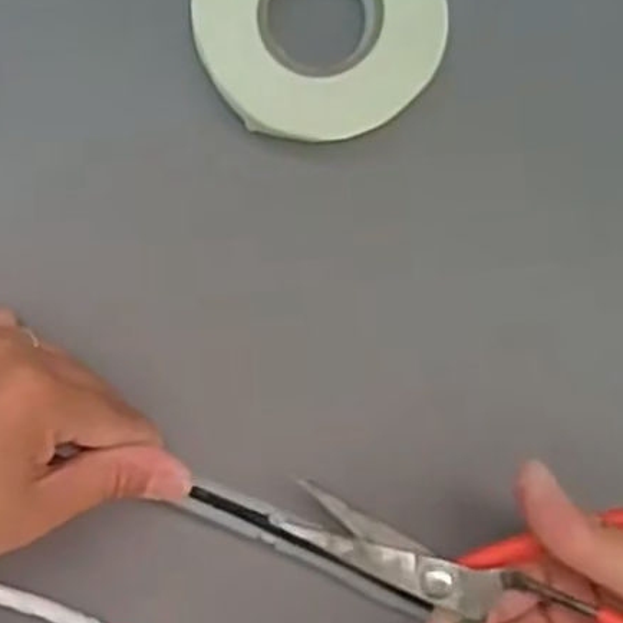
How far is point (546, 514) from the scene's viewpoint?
0.35 meters

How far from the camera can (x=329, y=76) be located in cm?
36.8

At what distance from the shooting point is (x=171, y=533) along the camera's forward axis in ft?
1.44

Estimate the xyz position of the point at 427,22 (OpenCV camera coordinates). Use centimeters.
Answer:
(3.9, -10.1, 36.5)

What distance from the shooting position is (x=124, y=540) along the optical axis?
1.414 feet

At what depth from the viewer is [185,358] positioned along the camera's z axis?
39.1 cm

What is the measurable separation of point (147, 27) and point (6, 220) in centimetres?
9.0

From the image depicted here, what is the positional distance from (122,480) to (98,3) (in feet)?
0.58

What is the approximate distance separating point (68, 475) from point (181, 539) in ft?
0.35

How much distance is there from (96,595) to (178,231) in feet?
0.52

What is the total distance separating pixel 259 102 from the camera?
14.59 inches

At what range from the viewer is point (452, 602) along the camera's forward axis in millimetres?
370

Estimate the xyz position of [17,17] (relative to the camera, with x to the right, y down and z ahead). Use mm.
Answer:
(-110, -111, 369)

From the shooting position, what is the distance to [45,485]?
0.34 m

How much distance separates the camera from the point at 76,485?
0.35 m

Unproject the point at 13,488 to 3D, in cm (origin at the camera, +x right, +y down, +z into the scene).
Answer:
(-9.8, 5.8, 32.9)

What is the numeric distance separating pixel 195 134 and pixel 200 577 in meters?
0.19

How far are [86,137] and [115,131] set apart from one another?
0.037 ft
